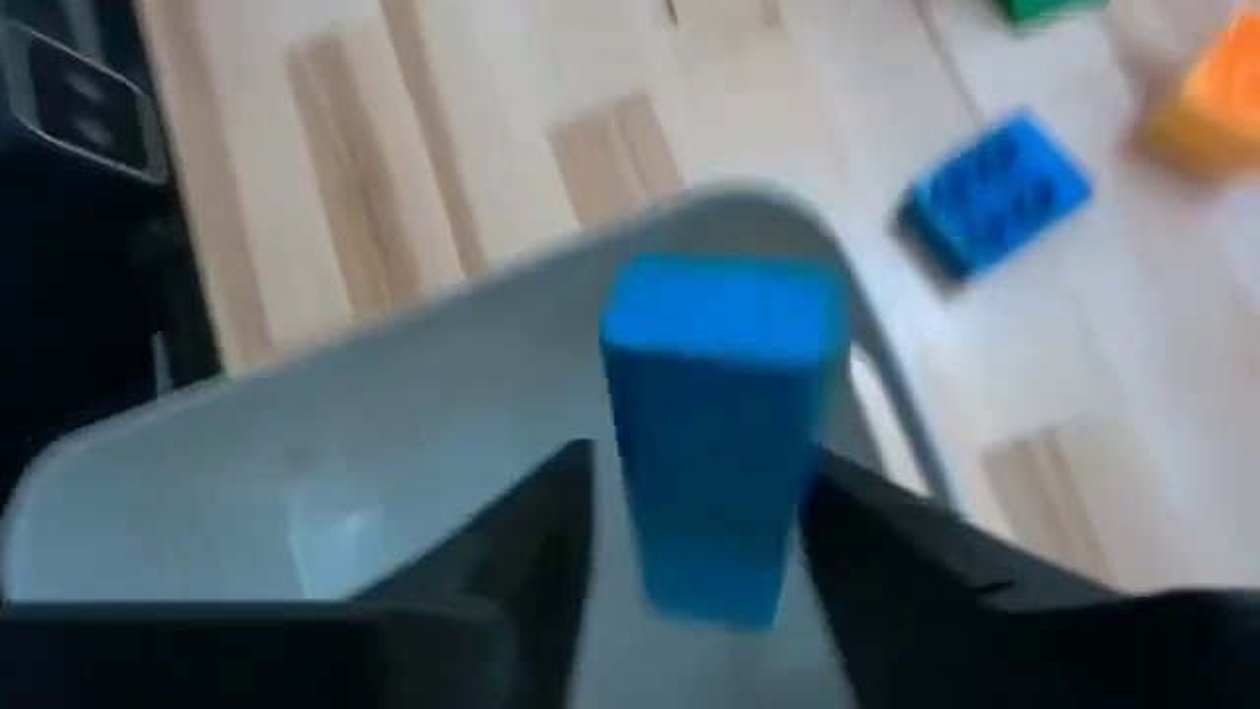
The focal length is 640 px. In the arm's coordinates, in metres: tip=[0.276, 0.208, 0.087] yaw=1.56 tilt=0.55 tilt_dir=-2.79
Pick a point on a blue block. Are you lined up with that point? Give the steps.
Blue block: pixel (723, 337)
Where the gripper would land: (706, 466)
Offset right in the picture ≈ 0.008 m
Offset up in the picture ≈ 0.014 m
Picture right, in the arm's axes = (cos(yaw), sin(yaw)) = (cos(1.56), sin(1.56)) = (0.011, 1.000)
Picture up, in the arm's axes = (-sin(yaw), cos(yaw)) = (-1.000, 0.011)
Move = offset right × picture right + offset up × picture up = 0.008 × (0.011, 1.000) + 0.014 × (-1.000, 0.011) = (-0.014, 0.008) m
Goal = tip + move = (0.276, 0.208) + (-0.014, 0.008) = (0.262, 0.216) m
Length of the move = √((-0.014)² + 0.008²) = 0.016 m
Lined up (within 0.02 m)? 0.016 < 0.02, so yes
